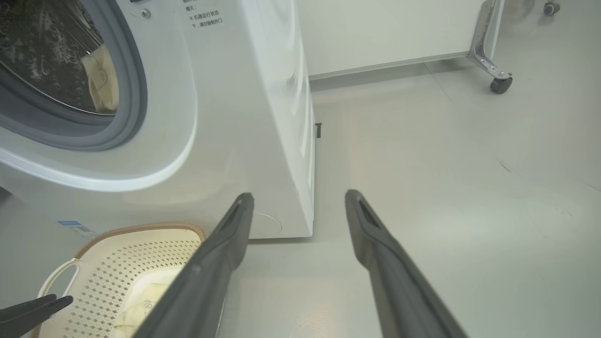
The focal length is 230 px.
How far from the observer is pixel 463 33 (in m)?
0.733

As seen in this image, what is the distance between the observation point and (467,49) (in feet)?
2.534

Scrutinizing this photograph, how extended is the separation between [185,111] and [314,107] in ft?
2.045

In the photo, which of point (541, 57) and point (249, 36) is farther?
point (541, 57)

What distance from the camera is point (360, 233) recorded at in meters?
0.085

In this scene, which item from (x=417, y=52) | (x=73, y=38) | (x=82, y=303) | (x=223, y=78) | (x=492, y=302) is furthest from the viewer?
(x=417, y=52)

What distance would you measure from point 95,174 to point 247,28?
39.6cm

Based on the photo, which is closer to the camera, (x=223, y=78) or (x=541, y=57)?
(x=223, y=78)

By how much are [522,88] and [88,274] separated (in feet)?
4.170

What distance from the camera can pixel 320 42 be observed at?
759 mm

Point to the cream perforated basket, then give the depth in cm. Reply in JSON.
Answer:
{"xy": [112, 254], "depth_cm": 47.3}

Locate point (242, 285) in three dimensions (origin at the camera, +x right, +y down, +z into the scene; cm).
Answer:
(-11.5, 24.4, 47.0)

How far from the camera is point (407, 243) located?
1.529 feet

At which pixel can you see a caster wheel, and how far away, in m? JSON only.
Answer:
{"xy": [500, 85], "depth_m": 0.708}

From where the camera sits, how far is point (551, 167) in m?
0.518

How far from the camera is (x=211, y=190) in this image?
14.96 inches

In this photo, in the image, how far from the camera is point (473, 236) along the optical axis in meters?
0.451

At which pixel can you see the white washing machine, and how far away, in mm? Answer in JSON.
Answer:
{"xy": [226, 118], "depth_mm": 274}

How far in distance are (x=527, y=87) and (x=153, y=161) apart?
107.2cm

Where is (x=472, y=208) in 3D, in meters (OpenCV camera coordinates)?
(0.377, 0.091, 0.492)
